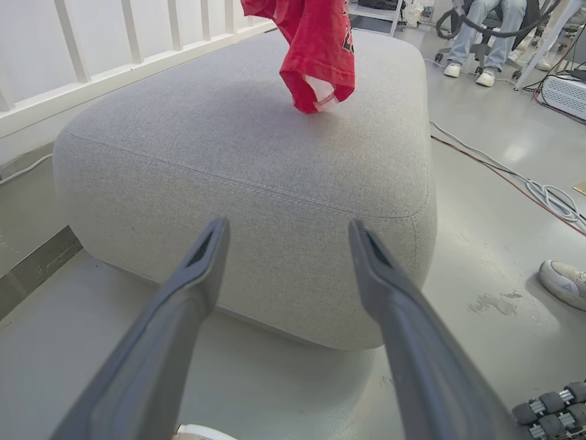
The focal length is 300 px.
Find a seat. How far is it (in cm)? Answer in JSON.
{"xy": [254, 153], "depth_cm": 35.5}
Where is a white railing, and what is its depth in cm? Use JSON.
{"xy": [70, 86], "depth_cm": 67.0}
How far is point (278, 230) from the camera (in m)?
0.33
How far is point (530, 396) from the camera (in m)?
0.48
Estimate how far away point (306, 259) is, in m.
0.33
